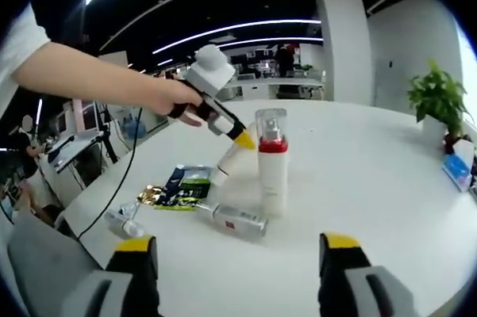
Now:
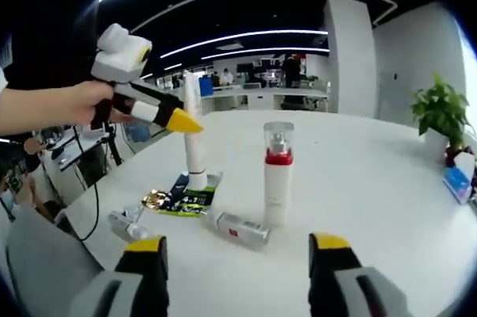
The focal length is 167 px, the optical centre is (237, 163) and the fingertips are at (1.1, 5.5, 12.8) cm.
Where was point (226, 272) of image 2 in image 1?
[223, 266]
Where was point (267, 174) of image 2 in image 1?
[262, 163]
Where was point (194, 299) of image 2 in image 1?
[190, 294]
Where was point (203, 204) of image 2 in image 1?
[199, 197]
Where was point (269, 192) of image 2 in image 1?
[264, 182]
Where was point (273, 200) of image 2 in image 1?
[269, 190]
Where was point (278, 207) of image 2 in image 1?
[274, 196]
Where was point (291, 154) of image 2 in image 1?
[285, 141]
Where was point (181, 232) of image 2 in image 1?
[177, 227]
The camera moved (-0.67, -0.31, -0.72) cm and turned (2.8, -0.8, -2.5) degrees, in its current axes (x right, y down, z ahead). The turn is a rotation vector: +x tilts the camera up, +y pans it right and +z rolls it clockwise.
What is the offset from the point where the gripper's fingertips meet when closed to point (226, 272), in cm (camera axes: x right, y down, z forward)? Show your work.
In image 1: (223, 266)
Lens distortion: too large to triangulate
Depth: about 19.5 cm
Right of the camera: about -1.5 cm
Down from the camera: about 15.2 cm
Offset = (right, down, depth) - fingertips = (-1.5, 15.2, 19.5) - (1.1, 5.5, 12.8) = (-2.6, 9.7, 6.7) cm
Between the fingers? no
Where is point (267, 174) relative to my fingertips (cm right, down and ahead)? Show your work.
In image 1: (262, 163)
Lens distortion: small
Without the rotation = (262, 163) rotated by (-2.8, 0.8, 2.5) degrees = (264, 172)
Parallax in x = 264 - 267 = -3 px, too small to triangulate
Depth: about 22.1 cm
Right of the camera: about 4.1 cm
Down from the camera: about 1.6 cm
Offset = (right, down, depth) - fingertips = (4.1, 1.6, 22.1) - (1.1, 5.5, 12.8) = (3.0, -3.9, 9.3) cm
Between the fingers? no
